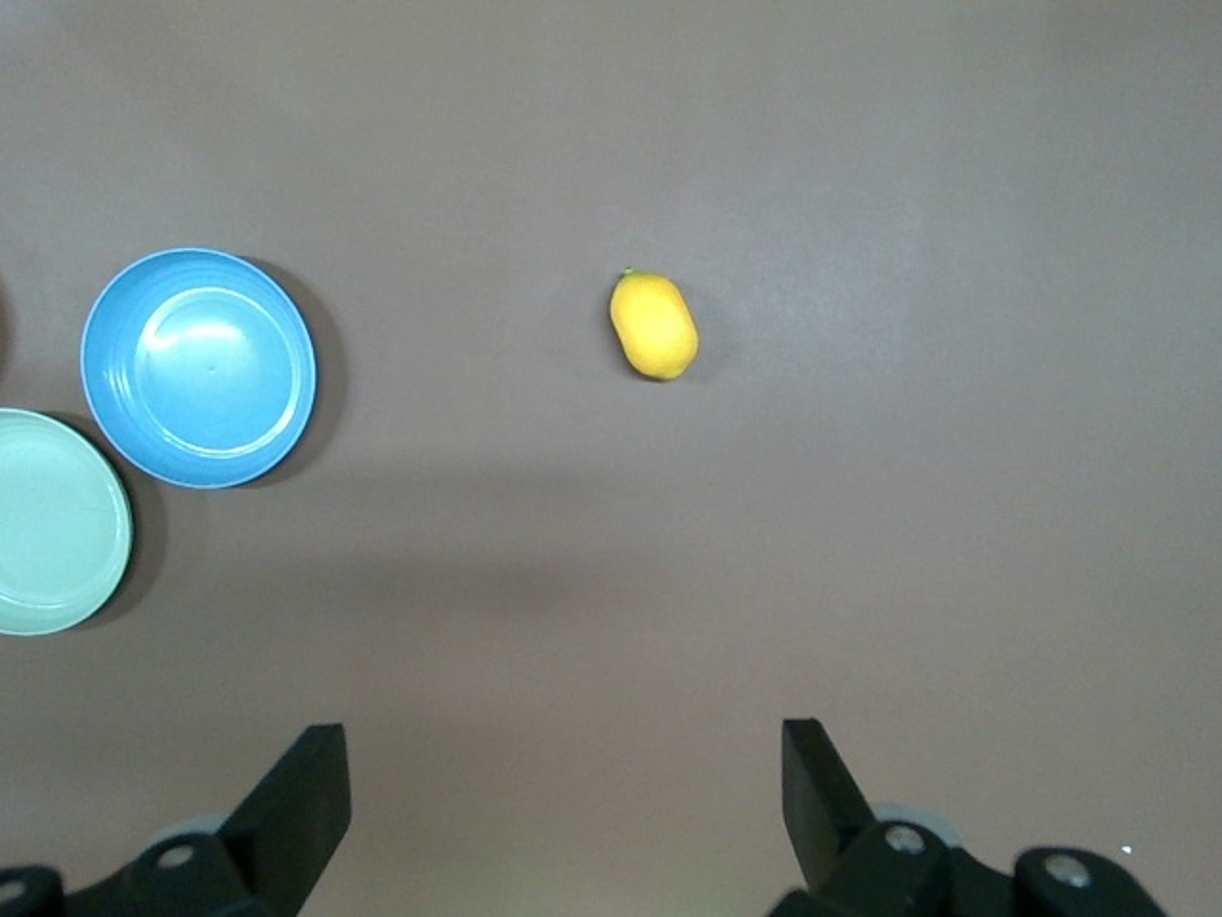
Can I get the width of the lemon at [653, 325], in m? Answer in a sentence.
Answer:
From the image, the width of the lemon at [653, 325] is estimated at 0.06m.
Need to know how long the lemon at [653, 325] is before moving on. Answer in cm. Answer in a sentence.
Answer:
The longest measurement of the lemon at [653, 325] is around 9cm.
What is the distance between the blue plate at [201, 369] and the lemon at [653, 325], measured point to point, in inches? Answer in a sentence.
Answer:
distance from the blue plate at [201, 369] to the lemon at [653, 325] is roughly 15in
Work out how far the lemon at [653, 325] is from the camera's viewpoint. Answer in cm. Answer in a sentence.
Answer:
In camera coordinates, the lemon at [653, 325] has a depth of 57cm.
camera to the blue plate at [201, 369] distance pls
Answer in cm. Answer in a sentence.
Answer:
The blue plate at [201, 369] lies at roughly 63cm from the camera.
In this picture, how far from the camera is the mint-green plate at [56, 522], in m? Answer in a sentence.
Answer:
The mint-green plate at [56, 522] has a depth from the camera of 0.65m.
